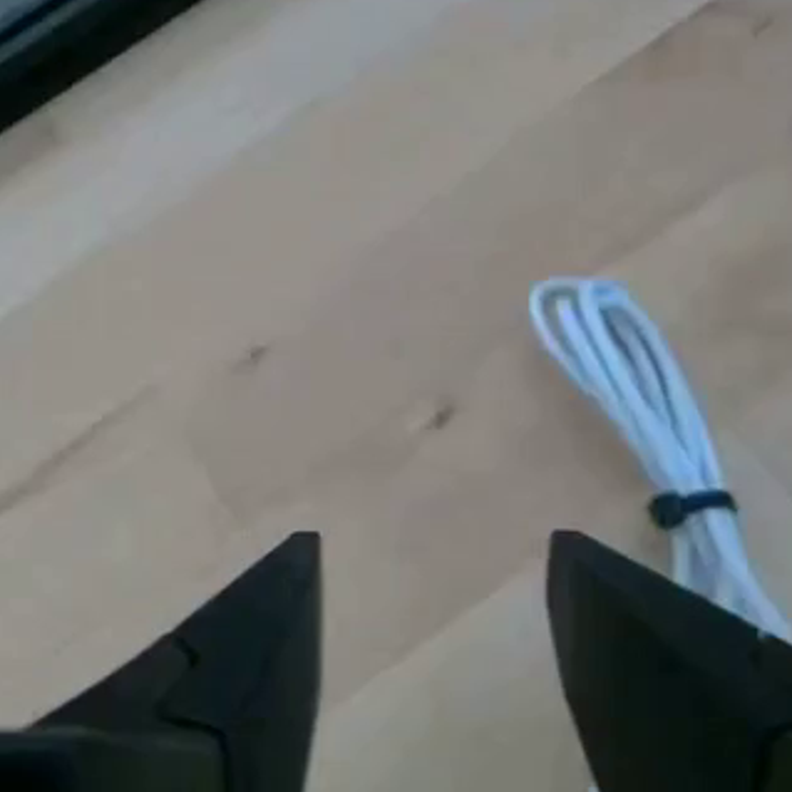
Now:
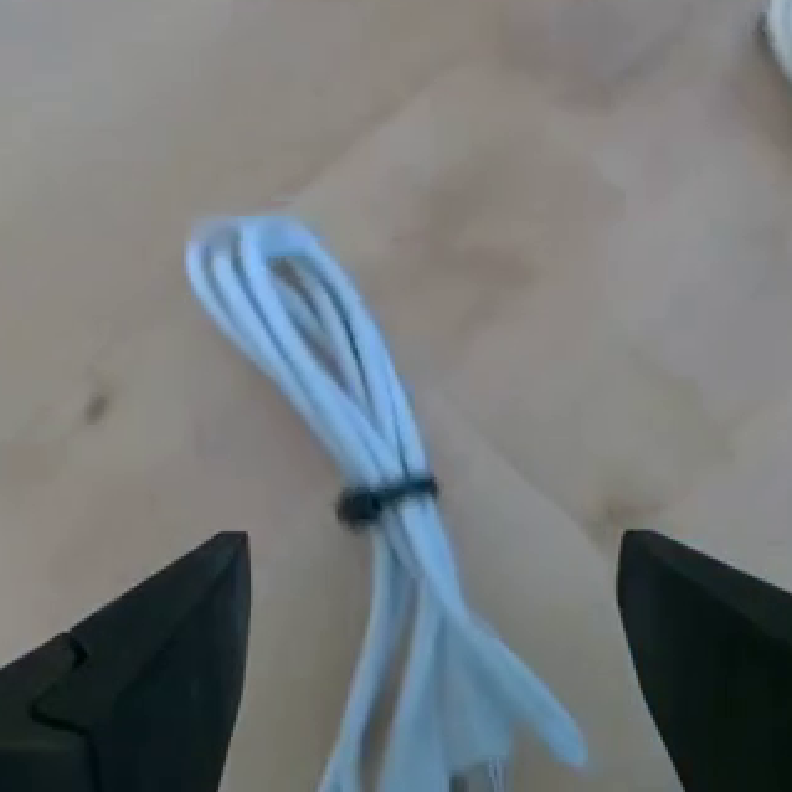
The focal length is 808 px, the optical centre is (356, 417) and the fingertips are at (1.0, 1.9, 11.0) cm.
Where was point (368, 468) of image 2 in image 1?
[676, 479]
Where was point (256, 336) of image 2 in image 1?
[589, 366]
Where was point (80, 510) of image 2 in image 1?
[422, 497]
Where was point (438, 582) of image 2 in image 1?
[736, 574]
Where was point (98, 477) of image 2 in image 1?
[438, 473]
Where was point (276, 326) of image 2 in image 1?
[607, 359]
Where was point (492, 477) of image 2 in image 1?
[780, 512]
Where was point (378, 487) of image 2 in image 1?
[685, 496]
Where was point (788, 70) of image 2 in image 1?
out of view
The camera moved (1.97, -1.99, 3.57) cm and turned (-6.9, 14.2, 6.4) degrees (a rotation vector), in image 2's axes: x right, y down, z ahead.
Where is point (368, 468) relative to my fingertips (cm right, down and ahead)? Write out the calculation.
In image 1: (676, 479)
Lens distortion: small
With the camera's turn undone = (676, 479) rotated by (6.9, -14.2, -6.4) degrees = (461, 357)
Parallax in y = 357 - 468 = -111 px
Pixels from centre = 357 - 417 = -60 px
Depth = (focal length * move down - pixels from centre * move ahead) / parallax = (808 * (-1.99) - (-60) * 3.57) / (-111) = (-1607.92 - (-214.2)) / (-111) = -1393.72 / (-111) = 12.6 cm
Right of the camera = (x - centre x) * depth / focal length = (368 - 356) * 12.6 / 808 = 0.2 cm
Down from the camera = (y - centre y) * depth / focal length = (468 - 417) * 12.6 / 808 = 0.8 cm
Offset = (right, down, depth) - fingertips = (0.2, 0.8, 12.6) - (1.0, 1.9, 11.0) = (-0.8, -1.1, 1.6) cm
Between the fingers? no
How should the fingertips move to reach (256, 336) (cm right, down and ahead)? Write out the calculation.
In image 1: (589, 366)
Lens distortion: small
With the camera's turn undone = (589, 366) rotated by (6.9, -14.2, -6.4) degrees = (373, 256)
Parallax in x = 373 - 256 = 117 px
Pixels from centre = 373 - 356 = 17 px
Depth = (focal length * move right - pixels from centre * move ahead) / parallax = (808 * 1.97 - 17 * 3.57) / 117 = (1591.76 - 60.69) / 117 = 1531.07 / 117 = 13.1 cm
Right of the camera = (x - centre x) * depth / focal length = (256 - 356) * 13.1 / 808 = -1.6 cm
Down from the camera = (y - centre y) * depth / focal length = (336 - 417) * 13.1 / 808 = -1.3 cm
Offset = (right, down, depth) - fingertips = (-1.6, -1.3, 13.1) - (1.0, 1.9, 11.0) = (-2.6, -3.2, 2.1) cm
Between the fingers? no
